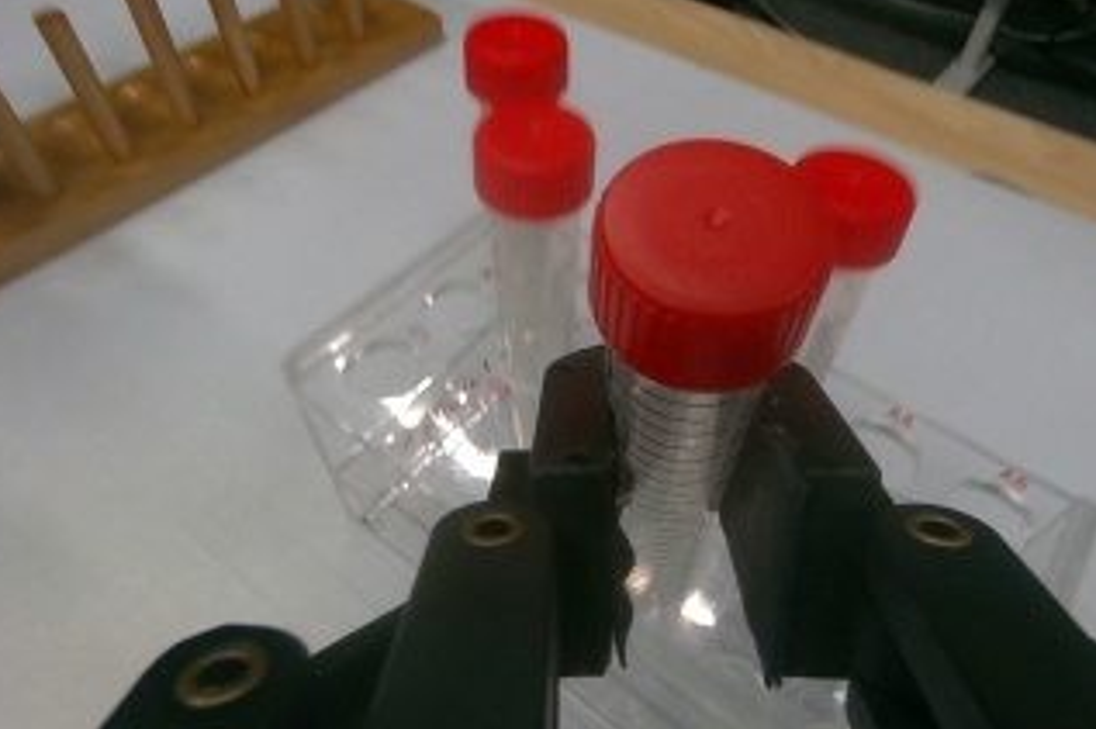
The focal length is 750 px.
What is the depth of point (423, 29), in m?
0.37
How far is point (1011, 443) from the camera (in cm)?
24.3
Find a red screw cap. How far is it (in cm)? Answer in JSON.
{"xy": [866, 188], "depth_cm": 11.8}
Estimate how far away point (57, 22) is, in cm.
24.7
